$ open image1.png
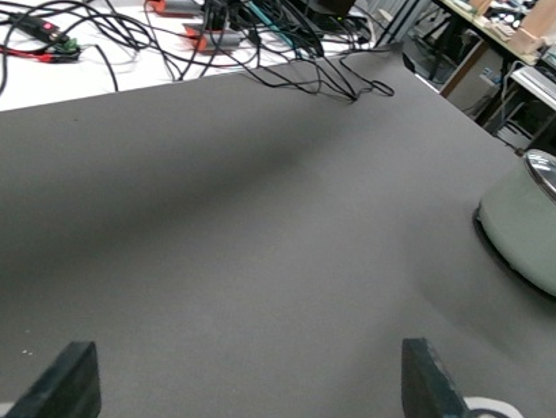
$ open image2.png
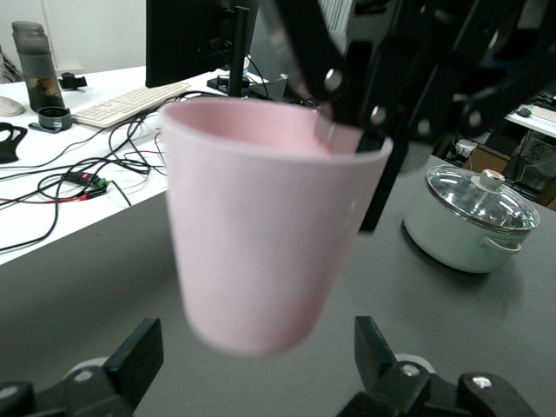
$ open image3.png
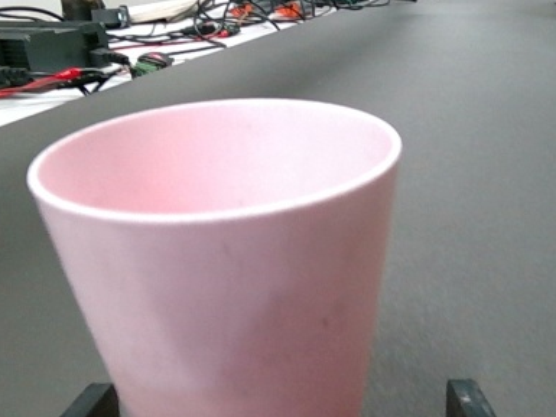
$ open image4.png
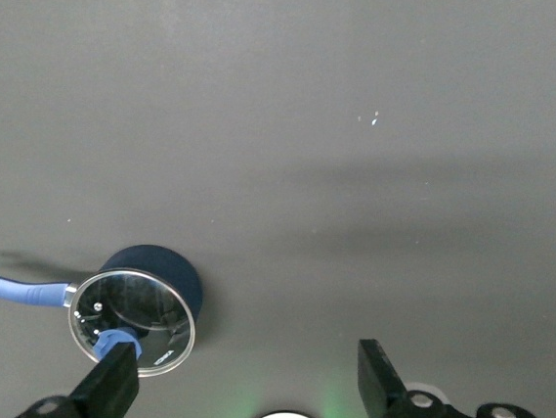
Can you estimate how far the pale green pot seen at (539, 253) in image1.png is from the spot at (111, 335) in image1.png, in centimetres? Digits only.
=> 64.3
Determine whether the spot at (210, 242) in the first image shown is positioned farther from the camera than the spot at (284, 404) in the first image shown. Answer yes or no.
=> Yes
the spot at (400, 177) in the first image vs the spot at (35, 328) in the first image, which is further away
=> spot at (400, 177) in the first image
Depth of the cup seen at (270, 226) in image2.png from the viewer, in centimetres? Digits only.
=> 12.2
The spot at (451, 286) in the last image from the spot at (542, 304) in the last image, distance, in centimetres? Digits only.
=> 14.4
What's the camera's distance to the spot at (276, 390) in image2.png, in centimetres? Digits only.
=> 46.2
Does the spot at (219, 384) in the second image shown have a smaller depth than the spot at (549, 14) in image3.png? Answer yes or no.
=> Yes
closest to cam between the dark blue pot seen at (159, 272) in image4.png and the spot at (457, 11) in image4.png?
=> spot at (457, 11) in image4.png
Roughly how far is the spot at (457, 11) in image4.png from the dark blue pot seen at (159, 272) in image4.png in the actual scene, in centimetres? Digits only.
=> 48.2
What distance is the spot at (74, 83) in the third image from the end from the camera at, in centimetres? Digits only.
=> 103.6
